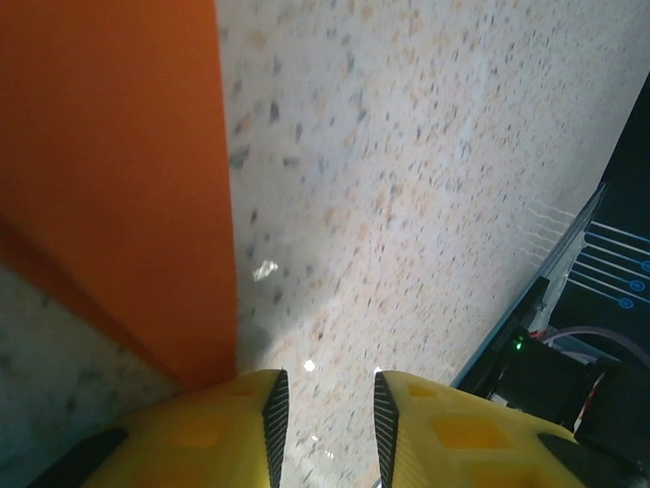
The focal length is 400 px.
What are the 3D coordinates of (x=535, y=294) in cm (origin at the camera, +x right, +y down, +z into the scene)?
(20.9, 5.0, 39.0)

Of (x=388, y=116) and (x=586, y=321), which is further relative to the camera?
(x=586, y=321)

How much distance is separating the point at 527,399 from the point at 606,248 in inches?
14.14

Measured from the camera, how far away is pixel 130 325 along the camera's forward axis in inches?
2.41

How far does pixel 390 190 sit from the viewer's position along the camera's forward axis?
10.5 centimetres

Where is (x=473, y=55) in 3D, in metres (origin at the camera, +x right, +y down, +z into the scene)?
(0.041, -0.052, 0.109)

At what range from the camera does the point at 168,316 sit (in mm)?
66

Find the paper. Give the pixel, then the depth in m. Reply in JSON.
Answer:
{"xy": [112, 183], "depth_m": 0.050}

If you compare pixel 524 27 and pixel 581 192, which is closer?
pixel 524 27

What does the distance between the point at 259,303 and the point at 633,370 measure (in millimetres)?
336

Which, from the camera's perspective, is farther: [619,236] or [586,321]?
[586,321]

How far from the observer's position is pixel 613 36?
8.61 inches

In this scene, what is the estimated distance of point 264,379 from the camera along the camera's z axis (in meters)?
0.081

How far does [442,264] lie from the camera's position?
16.2 centimetres

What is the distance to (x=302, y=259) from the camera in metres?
0.089

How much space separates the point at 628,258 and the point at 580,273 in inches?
2.74

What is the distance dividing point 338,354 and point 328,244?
0.045 metres

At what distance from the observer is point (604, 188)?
1.745 feet
